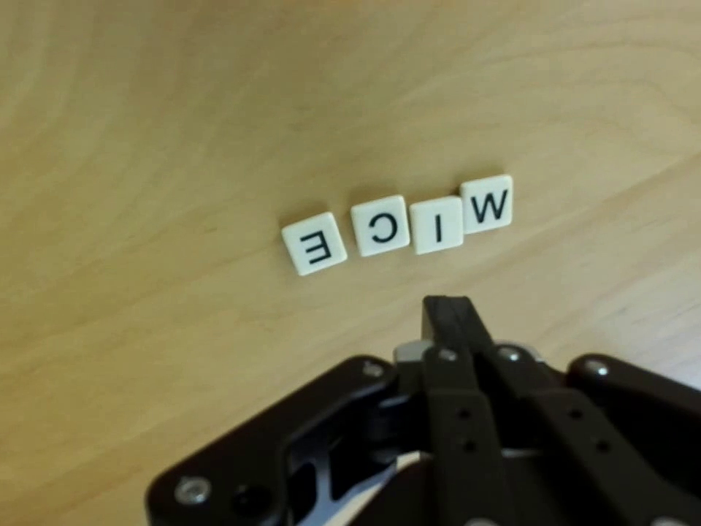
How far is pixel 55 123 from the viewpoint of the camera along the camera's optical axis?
0.152m

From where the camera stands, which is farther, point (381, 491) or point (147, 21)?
point (147, 21)

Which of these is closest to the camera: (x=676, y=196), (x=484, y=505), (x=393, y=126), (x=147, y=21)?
(x=484, y=505)

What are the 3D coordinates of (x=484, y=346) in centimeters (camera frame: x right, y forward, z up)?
(3.4, 13.4, -2.1)

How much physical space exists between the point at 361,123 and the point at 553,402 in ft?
0.345

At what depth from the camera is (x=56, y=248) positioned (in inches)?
6.65

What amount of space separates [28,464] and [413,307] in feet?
0.529

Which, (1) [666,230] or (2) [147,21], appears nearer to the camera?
(2) [147,21]

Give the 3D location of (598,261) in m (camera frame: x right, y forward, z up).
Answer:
(0.101, 0.218, 0.001)

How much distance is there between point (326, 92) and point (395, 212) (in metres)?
0.046

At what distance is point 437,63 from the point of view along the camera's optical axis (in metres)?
0.166

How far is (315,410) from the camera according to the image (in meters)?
0.105

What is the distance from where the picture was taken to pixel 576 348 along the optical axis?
24.0 centimetres

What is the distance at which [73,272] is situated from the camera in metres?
0.174

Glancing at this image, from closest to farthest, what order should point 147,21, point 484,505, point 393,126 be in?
point 484,505, point 147,21, point 393,126

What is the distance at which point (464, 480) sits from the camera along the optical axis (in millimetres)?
79

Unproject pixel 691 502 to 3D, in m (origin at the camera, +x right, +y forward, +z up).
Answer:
(0.048, 0.074, -0.033)

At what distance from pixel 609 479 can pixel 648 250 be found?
0.555 ft

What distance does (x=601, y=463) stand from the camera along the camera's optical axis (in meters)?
0.084

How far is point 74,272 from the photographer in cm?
17.4

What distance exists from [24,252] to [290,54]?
10.2 centimetres

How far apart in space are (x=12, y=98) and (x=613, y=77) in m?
0.184

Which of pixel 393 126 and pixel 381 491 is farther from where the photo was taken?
pixel 393 126
